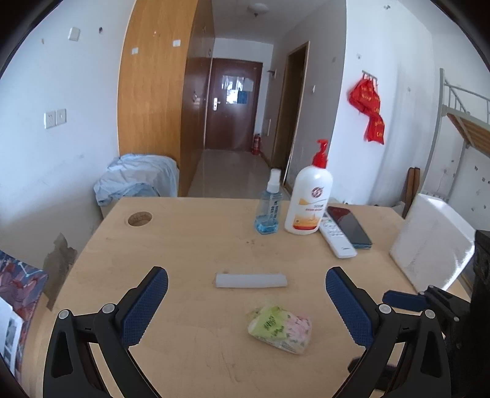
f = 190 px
Is the small spray bottle at [271, 198]'s width under 0.7 inches?
No
Check which of the white remote at [339, 243] and the black phone at [348, 223] is farther from the camera.
The black phone
